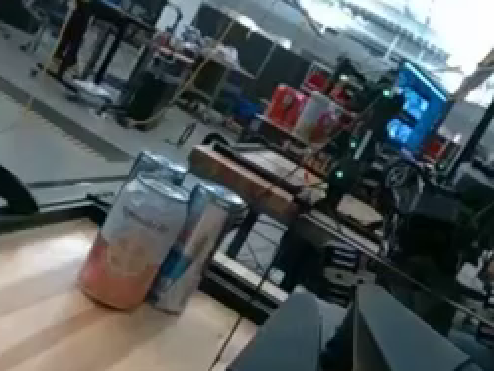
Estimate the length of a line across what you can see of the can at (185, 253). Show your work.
Physical size ≈ 13.8 cm
Edges: (155, 304), (225, 189)
Size in the image = √((225 − 155)² + (304 − 189)²) = 135 px
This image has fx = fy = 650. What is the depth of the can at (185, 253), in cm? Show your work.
Distance = focal length × physical size / size in the image = 650 × 13.8 / 135 = 66.4 cm
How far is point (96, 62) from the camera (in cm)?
567.2
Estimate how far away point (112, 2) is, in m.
5.468
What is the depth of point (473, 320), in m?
0.564
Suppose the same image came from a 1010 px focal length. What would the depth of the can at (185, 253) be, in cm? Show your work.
Distance = focal length × physical size / size in the image = 1010 × 13.8 / 135 = 103.2 cm
